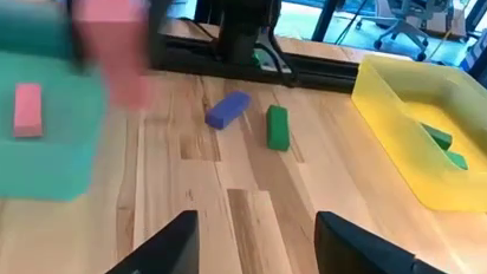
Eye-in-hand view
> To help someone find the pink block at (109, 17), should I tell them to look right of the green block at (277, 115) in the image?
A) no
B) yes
A)
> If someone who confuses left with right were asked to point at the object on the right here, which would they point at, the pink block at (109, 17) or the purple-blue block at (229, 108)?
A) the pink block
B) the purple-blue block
A)
